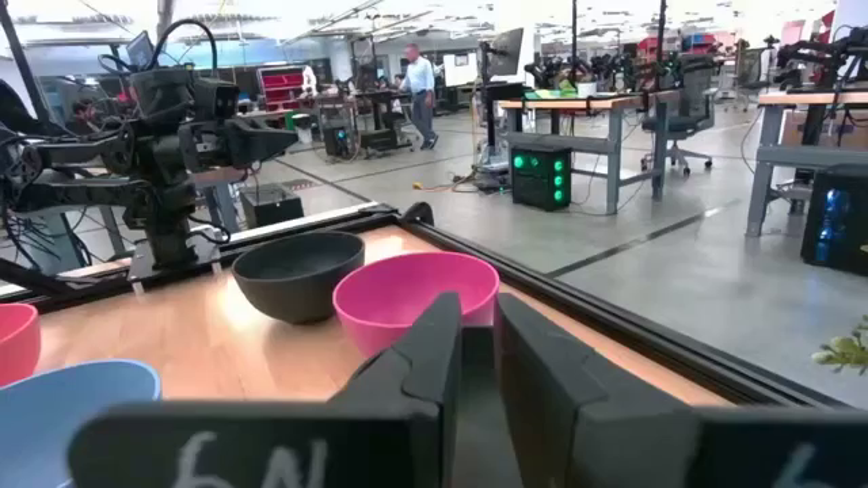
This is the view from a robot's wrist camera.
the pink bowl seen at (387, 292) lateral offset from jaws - Left: 59 mm
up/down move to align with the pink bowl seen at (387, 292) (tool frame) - Down: 152 mm
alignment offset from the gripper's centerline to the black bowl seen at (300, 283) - Left: 145 mm, then down: 139 mm
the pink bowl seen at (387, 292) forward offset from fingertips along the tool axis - 311 mm
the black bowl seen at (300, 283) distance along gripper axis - 302 mm
